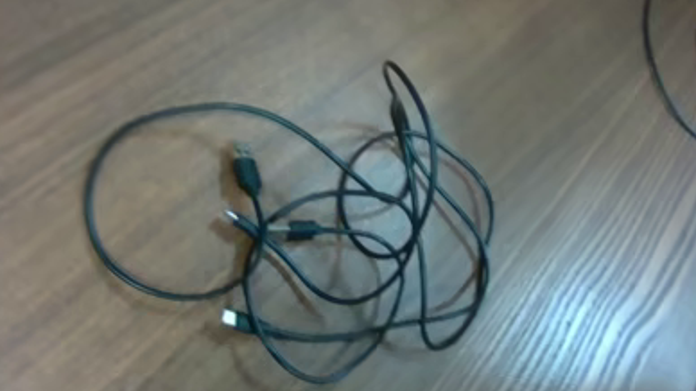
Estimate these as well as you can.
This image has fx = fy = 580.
camera distance difference point [664, 273] vs point [280, 248]	16.7 centimeters.
distance from point [327, 81] to point [447, 110]	10.0 centimeters.
camera-nearest of point [447, 110] and point [203, 302]	Point [203, 302].
